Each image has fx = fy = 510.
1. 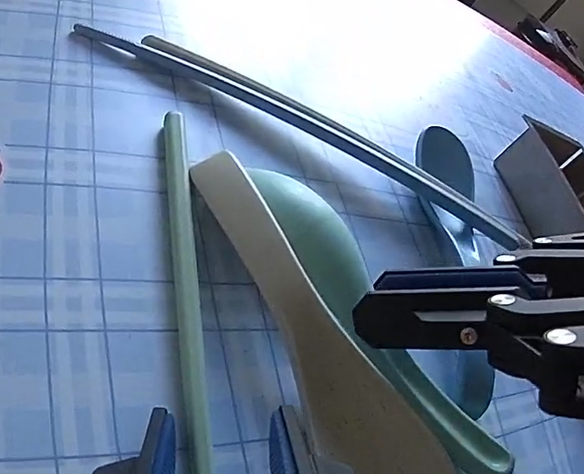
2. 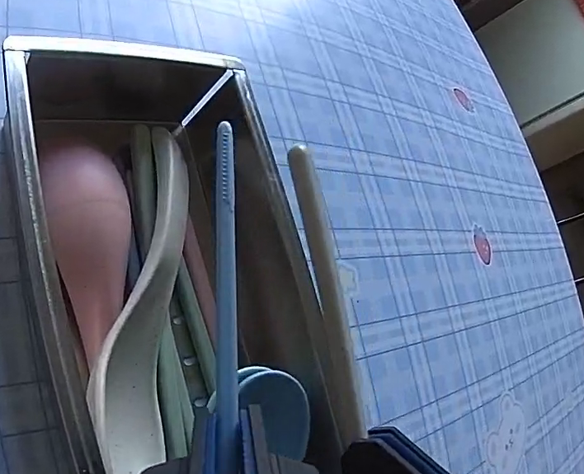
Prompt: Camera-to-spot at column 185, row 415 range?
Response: About 0.171 meters.

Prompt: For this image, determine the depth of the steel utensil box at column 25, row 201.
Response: About 0.127 meters.

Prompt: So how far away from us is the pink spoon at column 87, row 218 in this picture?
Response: About 0.159 meters.

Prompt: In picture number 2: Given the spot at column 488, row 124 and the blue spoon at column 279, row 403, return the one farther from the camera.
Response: The spot at column 488, row 124.

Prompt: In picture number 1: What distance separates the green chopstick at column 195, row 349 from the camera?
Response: About 0.139 meters.

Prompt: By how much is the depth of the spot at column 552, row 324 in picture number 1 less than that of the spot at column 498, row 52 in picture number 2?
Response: 1.606 meters.

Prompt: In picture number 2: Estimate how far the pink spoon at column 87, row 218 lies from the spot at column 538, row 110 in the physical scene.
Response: About 1.801 meters.

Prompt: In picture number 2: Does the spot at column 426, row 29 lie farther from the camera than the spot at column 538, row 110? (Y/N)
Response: N.

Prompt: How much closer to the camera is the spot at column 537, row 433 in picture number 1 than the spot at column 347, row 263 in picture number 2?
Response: 0.059 meters.

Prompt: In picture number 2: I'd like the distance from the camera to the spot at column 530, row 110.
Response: About 1.644 meters.

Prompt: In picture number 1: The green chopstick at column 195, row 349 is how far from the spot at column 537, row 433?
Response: About 0.165 meters.

